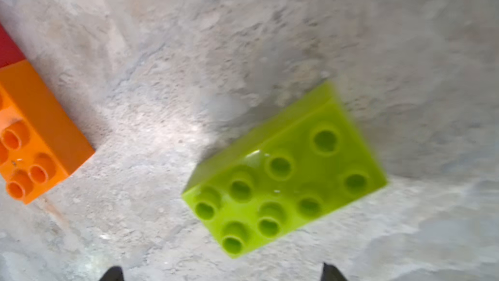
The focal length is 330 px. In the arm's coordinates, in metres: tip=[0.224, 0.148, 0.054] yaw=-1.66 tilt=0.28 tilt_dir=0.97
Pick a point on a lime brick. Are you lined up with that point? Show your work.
Lime brick: pixel (285, 171)
Going straight down, the gripper lands at: (234, 228)
Error right in the picture: about 0.016 m
Error up in the picture: about 0.024 m
Picture right, in the arm's axes = (cos(yaw), sin(yaw)) = (cos(-1.66), sin(-1.66)) = (-0.089, -0.996)
Picture up, in the arm's axes = (-sin(yaw), cos(yaw)) = (0.996, -0.089)
Move = error right * picture right + error up * picture up = 0.016 * (-0.089, -0.996) + 0.024 * (0.996, -0.089) = (0.022, -0.018) m
Goal = tip + move = (0.224, 0.148) + (0.022, -0.018) = (0.246, 0.130) m
Length of the move = sqrt(0.022^2 + (-0.018)^2) = 0.028 m
Lined up (within 0.02 m)? 0.028 >= 0.02, so no
